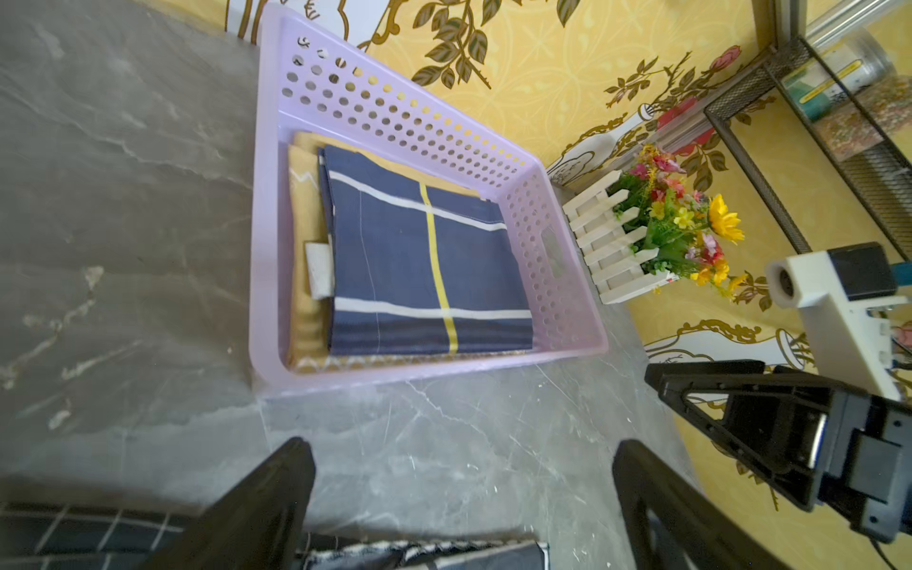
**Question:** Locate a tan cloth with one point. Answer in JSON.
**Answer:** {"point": [305, 206]}

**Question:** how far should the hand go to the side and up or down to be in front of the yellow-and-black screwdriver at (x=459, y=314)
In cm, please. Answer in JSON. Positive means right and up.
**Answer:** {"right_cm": null, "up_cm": null}

